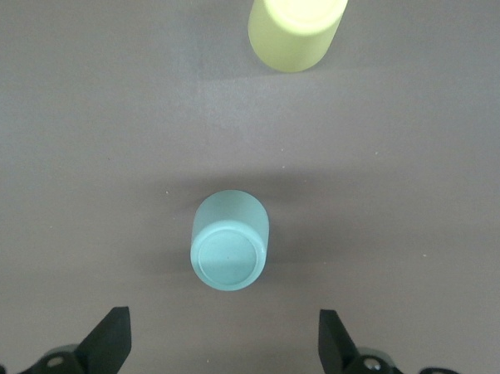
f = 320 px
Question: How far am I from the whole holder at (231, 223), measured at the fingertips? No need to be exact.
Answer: 83 millimetres.

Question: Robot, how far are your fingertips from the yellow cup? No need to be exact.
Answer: 184 millimetres.

